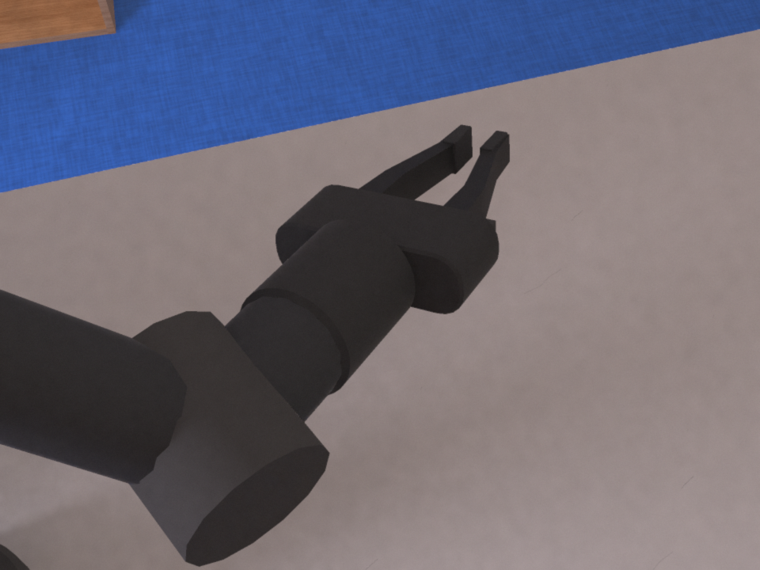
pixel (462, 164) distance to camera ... 70.6 centimetres.
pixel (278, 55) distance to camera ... 200.7 centimetres.
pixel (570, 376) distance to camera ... 79.7 centimetres.
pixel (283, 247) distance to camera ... 62.1 centimetres.
